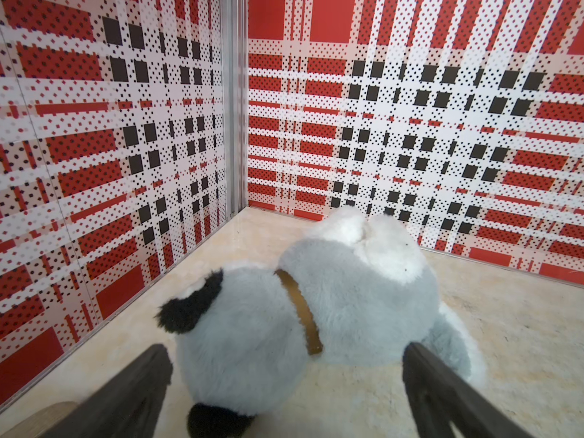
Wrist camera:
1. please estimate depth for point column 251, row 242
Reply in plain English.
The z-distance from the camera to point column 251, row 242 is 42.8 centimetres.
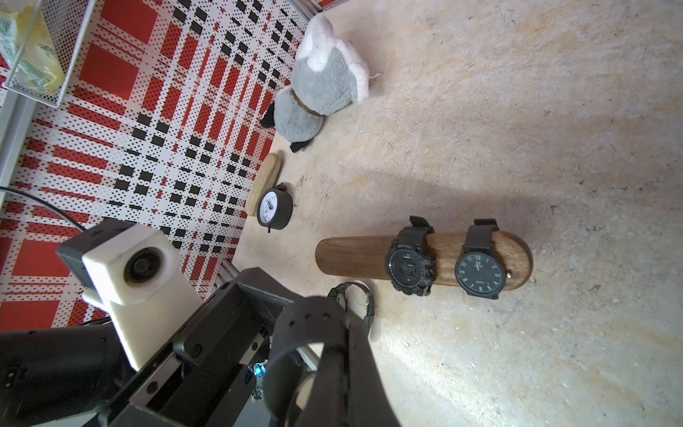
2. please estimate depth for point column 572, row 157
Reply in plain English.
The z-distance from the camera to point column 572, row 157 is 26.0 centimetres.
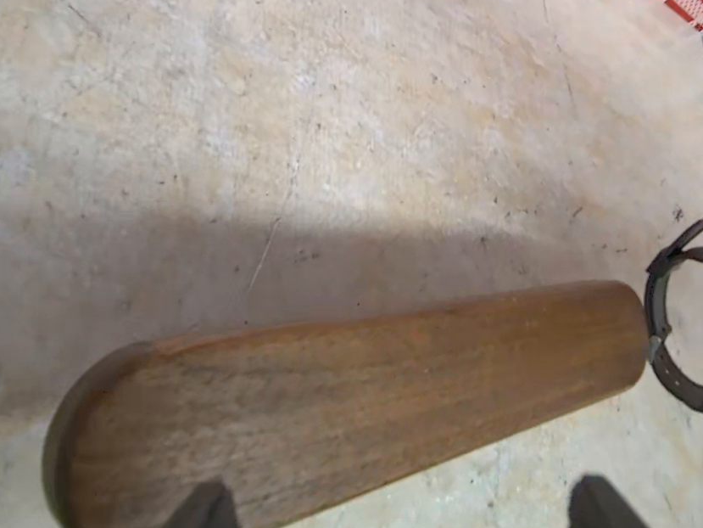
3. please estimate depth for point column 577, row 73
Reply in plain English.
The z-distance from the camera to point column 577, row 73 is 48.4 centimetres.
